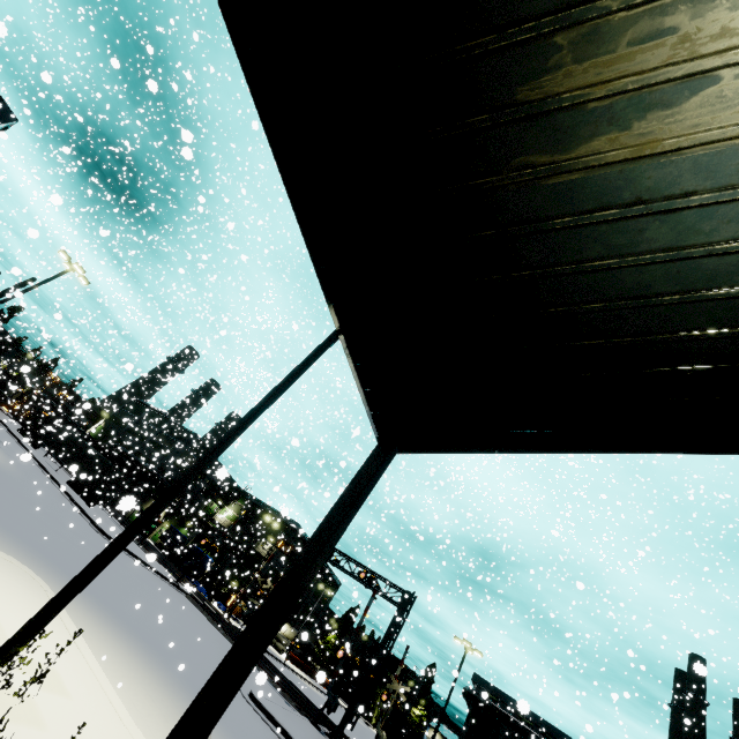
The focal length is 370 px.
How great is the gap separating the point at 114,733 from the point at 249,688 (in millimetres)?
16095

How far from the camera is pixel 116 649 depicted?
31.7 ft

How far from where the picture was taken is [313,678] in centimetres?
5803

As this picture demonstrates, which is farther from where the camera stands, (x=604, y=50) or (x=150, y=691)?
(x=150, y=691)

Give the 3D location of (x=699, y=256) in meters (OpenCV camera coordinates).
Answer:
(3.03, -1.03, 3.39)

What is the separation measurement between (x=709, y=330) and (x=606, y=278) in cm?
127

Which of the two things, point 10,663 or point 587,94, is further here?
point 10,663

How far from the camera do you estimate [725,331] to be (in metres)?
3.79

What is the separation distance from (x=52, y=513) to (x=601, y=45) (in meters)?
26.2

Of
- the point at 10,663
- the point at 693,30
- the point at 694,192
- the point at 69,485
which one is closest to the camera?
the point at 693,30

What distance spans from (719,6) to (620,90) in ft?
2.00

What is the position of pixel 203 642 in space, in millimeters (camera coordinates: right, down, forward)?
(-8731, 14389, 19469)

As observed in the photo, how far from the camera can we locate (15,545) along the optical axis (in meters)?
10.8

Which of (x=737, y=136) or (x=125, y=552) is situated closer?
(x=737, y=136)

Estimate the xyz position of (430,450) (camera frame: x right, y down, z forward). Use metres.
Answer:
(0.99, 1.33, 6.04)

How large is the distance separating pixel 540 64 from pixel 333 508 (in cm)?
526

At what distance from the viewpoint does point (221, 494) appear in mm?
68125

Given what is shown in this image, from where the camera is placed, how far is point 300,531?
9.11 m

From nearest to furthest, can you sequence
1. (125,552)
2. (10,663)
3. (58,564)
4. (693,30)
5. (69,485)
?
(693,30) → (10,663) → (58,564) → (125,552) → (69,485)

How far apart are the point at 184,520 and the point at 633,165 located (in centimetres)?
6900

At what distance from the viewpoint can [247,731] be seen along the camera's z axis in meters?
12.0

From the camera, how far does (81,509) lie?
88.3 feet

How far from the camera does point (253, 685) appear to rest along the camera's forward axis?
64.2ft
